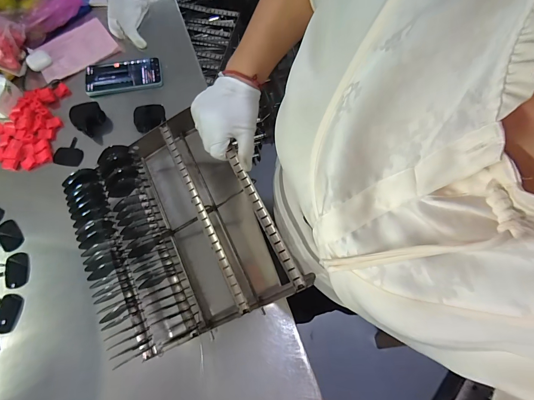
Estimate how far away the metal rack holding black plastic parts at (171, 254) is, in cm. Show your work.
Edges: (86, 276), (261, 196)
True size across the view: about 28.4 cm
Apparent size = sqrt((261 - 86)^2 + (276 - 196)^2) = 192 px
Focal length: about 300 px
Distance from the camera = focal length * true size / apparent size = 300 * 28.4 / 192 = 44.4 cm
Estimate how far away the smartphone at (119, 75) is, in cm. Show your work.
Edges: (85, 82), (161, 70)
True size across the view: about 16.6 cm
Apparent size = sqrt((161 - 85)^2 + (82 - 70)^2) = 77 px
Distance from the camera = focal length * true size / apparent size = 300 * 16.6 / 77 = 64.7 cm
